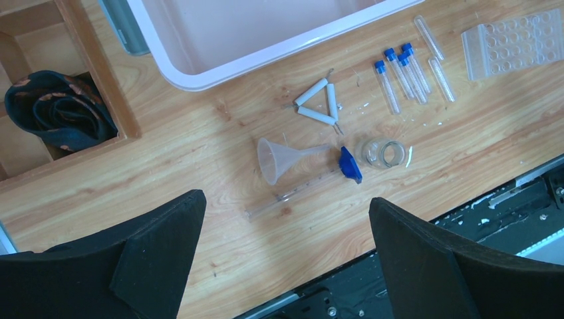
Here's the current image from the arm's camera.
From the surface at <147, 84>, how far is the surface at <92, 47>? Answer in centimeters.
approximately 7.3 cm

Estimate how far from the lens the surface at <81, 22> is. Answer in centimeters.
approximately 35.0 cm

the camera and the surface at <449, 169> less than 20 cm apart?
no

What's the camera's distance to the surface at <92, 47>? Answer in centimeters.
approximately 35.1 cm

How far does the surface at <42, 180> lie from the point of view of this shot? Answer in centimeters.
approximately 37.5 cm

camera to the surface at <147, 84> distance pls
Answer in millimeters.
approximately 384 mm

